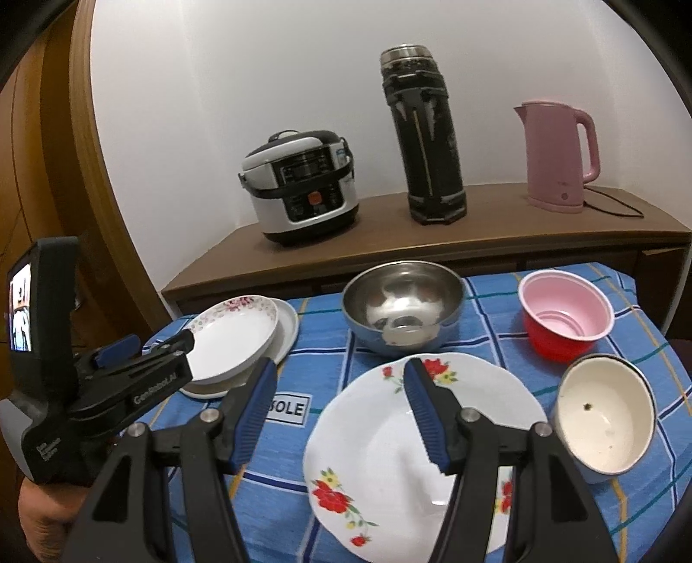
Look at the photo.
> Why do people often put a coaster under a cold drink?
To protect the table from moisture
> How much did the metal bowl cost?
Can't tell from the photo
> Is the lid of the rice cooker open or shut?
It is shut
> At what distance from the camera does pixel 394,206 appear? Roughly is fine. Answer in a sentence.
Pixel 394,206 lies at roughly 58cm from the camera.
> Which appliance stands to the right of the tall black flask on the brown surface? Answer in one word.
Kettle
